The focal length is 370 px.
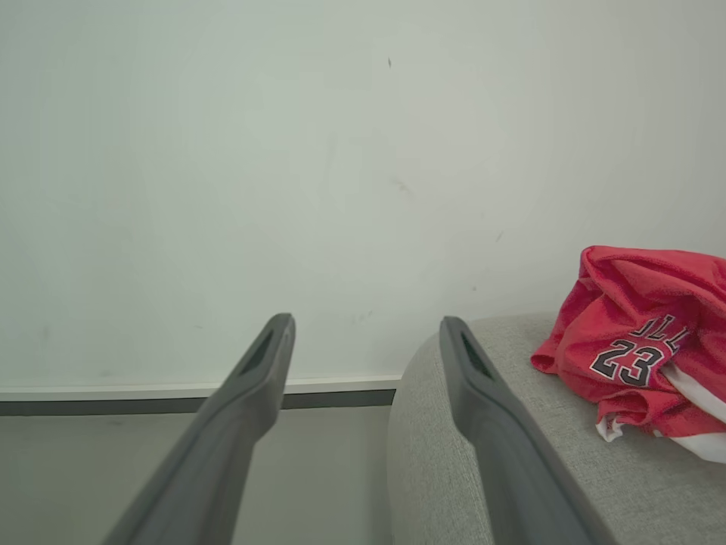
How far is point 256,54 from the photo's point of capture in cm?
49.4

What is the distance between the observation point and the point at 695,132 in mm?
539

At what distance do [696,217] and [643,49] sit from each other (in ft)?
0.962

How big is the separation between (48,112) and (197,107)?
0.672 feet

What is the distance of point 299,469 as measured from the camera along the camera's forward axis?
0.603m

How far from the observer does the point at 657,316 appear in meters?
0.219

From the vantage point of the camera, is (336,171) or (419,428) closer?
(419,428)

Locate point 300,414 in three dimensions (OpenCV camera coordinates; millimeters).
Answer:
(-127, 286, 720)

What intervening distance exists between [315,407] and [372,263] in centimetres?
33.4

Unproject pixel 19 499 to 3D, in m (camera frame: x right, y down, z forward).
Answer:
(-0.561, 0.367, 0.544)

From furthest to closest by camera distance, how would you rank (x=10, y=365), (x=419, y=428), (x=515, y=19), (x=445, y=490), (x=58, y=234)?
(x=10, y=365) → (x=58, y=234) → (x=515, y=19) → (x=419, y=428) → (x=445, y=490)

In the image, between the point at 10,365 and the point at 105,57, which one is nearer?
the point at 105,57

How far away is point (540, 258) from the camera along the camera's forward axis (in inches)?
24.27

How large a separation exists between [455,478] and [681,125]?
62.3 cm

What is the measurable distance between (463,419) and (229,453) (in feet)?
0.169

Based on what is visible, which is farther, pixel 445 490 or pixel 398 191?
pixel 398 191

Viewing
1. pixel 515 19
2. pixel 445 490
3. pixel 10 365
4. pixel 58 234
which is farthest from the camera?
pixel 10 365

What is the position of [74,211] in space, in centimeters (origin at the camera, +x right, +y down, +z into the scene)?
(-43.8, -9.3, 56.0)

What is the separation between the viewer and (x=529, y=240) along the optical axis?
604 millimetres

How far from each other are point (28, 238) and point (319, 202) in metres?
0.463

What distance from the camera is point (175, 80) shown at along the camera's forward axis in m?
0.501

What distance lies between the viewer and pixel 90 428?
684 mm

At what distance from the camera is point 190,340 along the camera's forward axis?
65.8 centimetres
